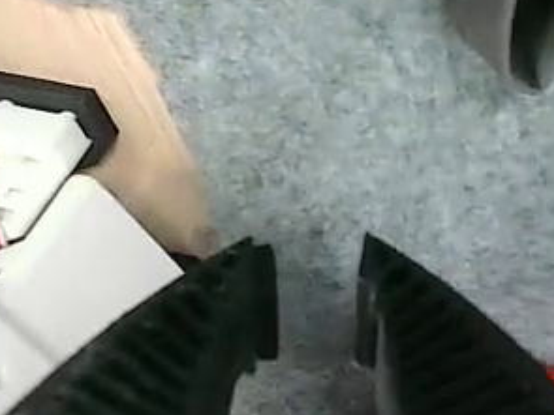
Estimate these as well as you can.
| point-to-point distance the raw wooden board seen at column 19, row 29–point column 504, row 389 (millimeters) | 141 |
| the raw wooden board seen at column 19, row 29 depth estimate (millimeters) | 195 |
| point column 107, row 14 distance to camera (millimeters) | 186 |
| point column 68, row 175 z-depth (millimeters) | 202 |
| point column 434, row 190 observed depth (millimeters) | 194 |
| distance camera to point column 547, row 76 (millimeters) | 161 |
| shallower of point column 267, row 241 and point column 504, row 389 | point column 504, row 389 |
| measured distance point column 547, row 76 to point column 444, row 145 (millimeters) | 32 |
